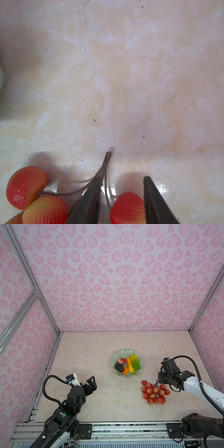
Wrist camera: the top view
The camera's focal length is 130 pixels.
In the pointing direction, the distance still to close between the jaws and the stem at (107,160) is 51 mm.
The lateral shift required before the jaws line up with the stem at (107,160) is 15 mm left.
